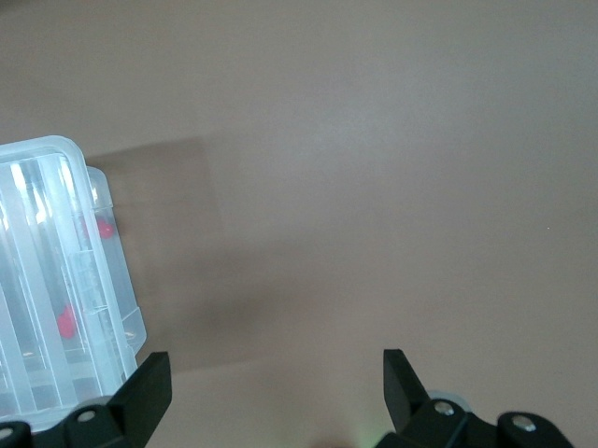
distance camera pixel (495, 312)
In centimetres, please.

66.4 centimetres

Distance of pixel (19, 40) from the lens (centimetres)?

61.4 centimetres

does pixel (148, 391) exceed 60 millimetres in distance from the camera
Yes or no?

yes

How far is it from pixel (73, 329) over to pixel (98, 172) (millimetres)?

266 millimetres

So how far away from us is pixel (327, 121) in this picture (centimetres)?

62.4 centimetres

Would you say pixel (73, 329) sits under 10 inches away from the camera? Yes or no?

no

